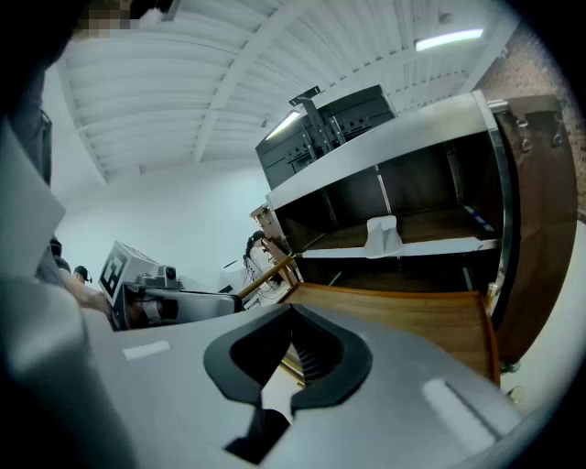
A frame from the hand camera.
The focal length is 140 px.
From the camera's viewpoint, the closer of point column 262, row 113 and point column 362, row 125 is point column 362, row 125.
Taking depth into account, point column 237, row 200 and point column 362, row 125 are 2.79 m apart.
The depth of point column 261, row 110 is 2.12 m.
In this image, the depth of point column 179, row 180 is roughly 2.16 m.
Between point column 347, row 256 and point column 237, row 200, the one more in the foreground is point column 347, row 256.
